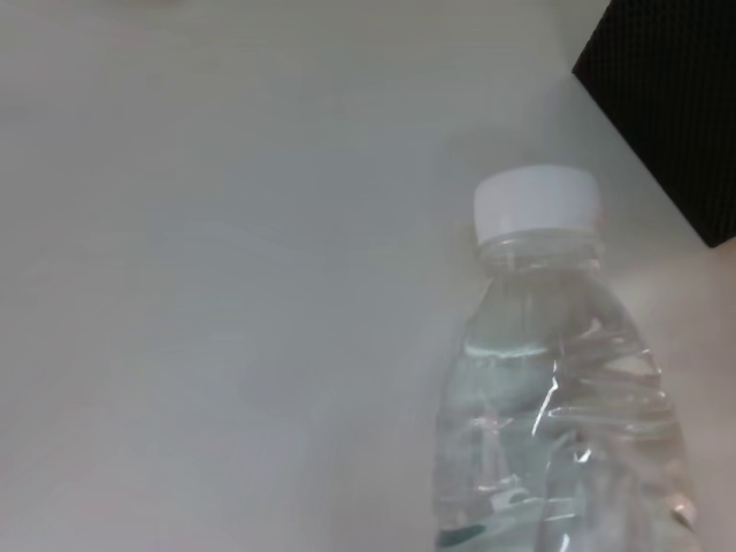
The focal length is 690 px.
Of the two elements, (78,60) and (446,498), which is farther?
(78,60)

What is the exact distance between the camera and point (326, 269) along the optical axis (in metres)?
0.207

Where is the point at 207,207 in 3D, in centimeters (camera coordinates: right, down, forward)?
(-5.1, -2.1, 21.1)

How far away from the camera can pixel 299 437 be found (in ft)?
0.647

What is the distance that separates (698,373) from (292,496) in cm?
12.0

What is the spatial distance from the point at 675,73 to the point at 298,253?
115mm

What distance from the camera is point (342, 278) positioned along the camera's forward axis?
0.207 m

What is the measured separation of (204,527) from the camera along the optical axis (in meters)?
0.192

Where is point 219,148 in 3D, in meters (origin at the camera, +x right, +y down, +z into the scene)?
(-0.048, -0.039, 0.215)

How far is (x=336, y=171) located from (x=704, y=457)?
0.439ft

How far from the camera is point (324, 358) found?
0.202 metres

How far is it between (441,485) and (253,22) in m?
0.154

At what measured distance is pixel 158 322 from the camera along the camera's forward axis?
20.4 centimetres

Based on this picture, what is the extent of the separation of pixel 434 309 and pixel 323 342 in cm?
3.4

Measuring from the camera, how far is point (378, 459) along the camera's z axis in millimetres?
196

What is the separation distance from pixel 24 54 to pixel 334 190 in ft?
0.352

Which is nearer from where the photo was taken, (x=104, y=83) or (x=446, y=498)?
(x=446, y=498)

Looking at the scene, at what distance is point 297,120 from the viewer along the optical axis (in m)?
0.217

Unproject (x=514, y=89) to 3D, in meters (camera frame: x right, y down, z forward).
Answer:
(0.044, -0.059, 0.219)

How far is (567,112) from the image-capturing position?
218mm
